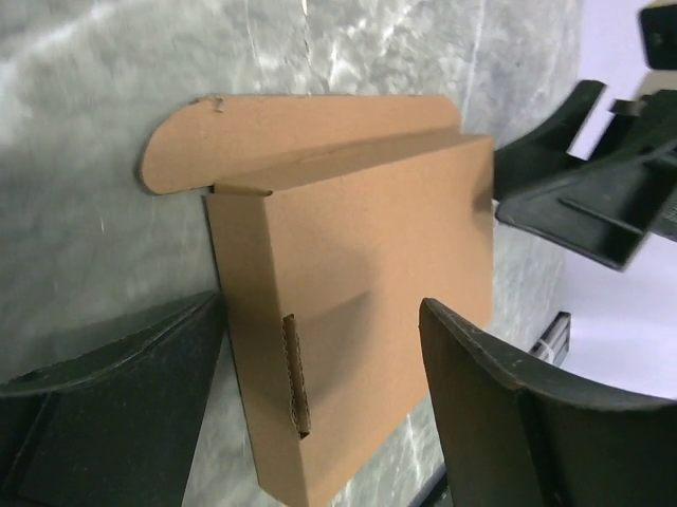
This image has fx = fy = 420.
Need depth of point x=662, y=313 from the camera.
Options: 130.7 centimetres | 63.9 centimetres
63.9 centimetres
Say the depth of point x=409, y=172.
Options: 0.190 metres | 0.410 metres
0.190 metres
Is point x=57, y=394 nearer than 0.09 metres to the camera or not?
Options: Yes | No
Yes
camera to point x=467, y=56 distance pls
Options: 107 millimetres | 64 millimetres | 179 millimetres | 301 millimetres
301 millimetres
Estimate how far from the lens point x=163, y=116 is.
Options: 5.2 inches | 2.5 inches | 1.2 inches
5.2 inches
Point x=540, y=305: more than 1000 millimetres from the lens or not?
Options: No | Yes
No
